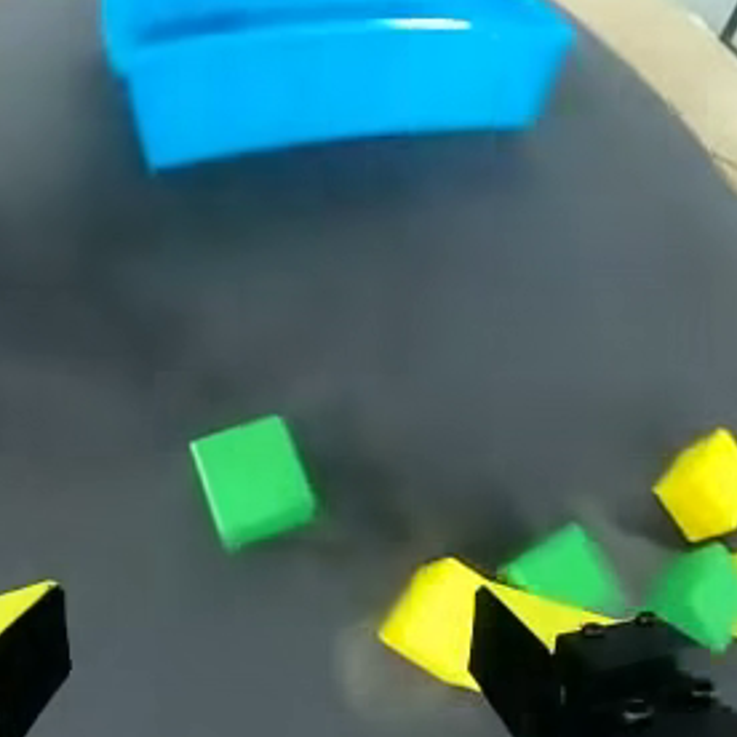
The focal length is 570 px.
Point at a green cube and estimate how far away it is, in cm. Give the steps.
Location: (249, 484)
Edges: (235, 426), (273, 537)
Size in pixels = sqrt((273 - 235)^2 + (537 - 426)^2) = 117 px
Physical size ≈ 3.6 cm
Distance = focal length * physical size / size in pixels = 570 * 3.6 / 117 = 17.5 cm
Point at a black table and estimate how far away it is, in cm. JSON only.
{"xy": [9, 311], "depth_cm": 21.8}
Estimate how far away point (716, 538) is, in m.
0.186
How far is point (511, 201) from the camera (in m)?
0.251
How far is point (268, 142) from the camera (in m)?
0.254
